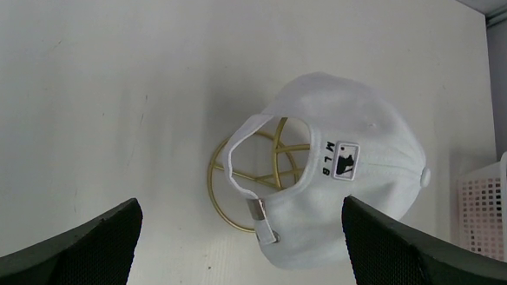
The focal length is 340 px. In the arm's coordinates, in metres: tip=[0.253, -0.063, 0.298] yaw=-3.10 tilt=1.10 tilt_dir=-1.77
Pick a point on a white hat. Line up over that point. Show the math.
White hat: at (365, 152)
Where the gripper would land: (139, 211)
Gap right in the picture ≈ 0.129 m
Gap up in the picture ≈ 0.041 m
Picture right, in the arm's axes = (cos(yaw), sin(yaw)) = (cos(-3.10), sin(-3.10)) = (-0.999, -0.042)
Picture up, in the arm's axes = (-sin(yaw), cos(yaw)) = (0.042, -0.999)
Move = gap right * picture right + gap up * picture up = 0.129 * (-0.999, -0.042) + 0.041 * (0.042, -0.999) = (-0.127, -0.046) m
Target = tip + move = (0.253, -0.063) + (-0.127, -0.046) = (0.126, -0.109) m
Distance to move = sqrt((-0.127)^2 + (-0.046)^2) = 0.135 m
Lined up before moving (within 0.02 m)? 0.135 >= 0.02, so no
